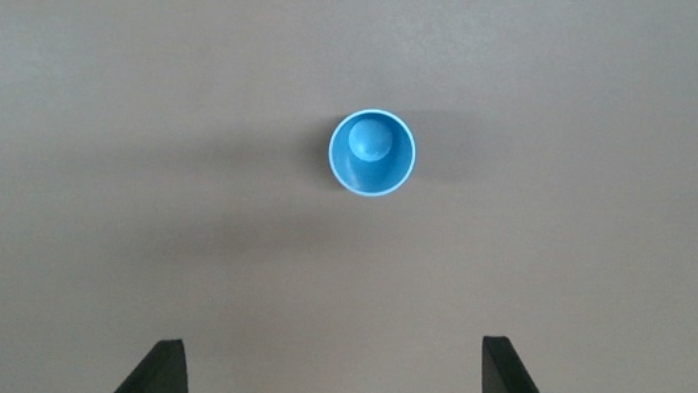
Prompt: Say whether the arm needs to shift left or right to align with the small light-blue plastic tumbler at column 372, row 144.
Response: Right.

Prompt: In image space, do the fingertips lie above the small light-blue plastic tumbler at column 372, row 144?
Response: No.

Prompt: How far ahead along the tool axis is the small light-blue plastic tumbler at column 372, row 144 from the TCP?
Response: Around 40 cm.

